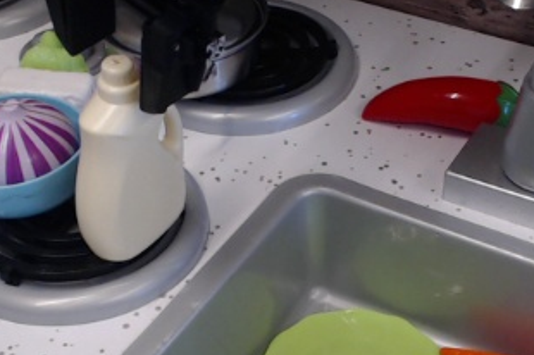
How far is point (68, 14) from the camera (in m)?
0.45
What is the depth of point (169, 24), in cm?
39.7
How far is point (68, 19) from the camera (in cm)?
44.9
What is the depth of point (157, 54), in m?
0.41
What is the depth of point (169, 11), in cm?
40.0
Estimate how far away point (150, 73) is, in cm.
41.9
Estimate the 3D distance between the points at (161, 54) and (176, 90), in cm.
3.6
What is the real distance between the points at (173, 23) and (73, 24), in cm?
7.7
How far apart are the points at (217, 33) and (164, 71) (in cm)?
2.6
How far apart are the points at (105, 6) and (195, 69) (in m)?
0.06
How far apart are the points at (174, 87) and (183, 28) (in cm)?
4.3
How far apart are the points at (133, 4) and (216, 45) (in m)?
0.04
